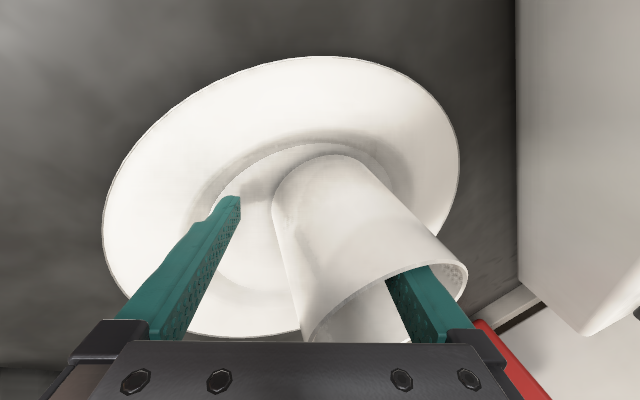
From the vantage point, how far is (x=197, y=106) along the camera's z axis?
12.2 cm

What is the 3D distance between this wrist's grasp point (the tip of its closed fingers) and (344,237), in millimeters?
55

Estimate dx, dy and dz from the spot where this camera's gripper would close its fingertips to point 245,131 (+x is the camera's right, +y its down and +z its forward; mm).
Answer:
(-30, -46, -28)

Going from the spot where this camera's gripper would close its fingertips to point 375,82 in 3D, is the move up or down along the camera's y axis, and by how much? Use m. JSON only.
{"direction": "up", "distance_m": 0.076}

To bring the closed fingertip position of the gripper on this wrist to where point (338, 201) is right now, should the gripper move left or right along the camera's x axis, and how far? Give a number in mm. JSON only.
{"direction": "right", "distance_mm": 22}

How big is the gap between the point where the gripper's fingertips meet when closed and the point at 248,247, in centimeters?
7.3

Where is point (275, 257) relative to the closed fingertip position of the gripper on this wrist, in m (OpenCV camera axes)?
(-0.029, 0.045, 0.063)

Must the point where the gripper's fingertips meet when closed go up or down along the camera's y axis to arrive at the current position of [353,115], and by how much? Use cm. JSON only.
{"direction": "up", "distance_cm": 6.1}

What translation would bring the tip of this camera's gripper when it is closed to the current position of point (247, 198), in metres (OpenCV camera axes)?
(-0.041, -0.009, 0.014)

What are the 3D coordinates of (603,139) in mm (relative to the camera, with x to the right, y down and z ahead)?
(189, -40, 167)

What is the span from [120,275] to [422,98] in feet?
0.752

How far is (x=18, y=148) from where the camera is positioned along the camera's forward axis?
0.412ft

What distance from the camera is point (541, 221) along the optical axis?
0.294m

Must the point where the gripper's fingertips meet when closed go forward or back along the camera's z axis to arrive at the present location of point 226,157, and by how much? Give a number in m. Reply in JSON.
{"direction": "back", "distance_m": 0.022}

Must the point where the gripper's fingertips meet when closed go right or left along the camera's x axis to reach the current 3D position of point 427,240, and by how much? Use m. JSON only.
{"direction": "right", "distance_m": 0.062}

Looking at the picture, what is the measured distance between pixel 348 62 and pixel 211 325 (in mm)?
245

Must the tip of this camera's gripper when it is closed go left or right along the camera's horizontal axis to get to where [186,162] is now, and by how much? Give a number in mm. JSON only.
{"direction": "left", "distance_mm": 62}

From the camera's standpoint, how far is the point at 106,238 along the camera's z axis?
0.146m

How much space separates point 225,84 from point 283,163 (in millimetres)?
66

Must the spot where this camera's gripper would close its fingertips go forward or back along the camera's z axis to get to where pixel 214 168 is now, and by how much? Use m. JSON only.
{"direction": "back", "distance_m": 0.021}
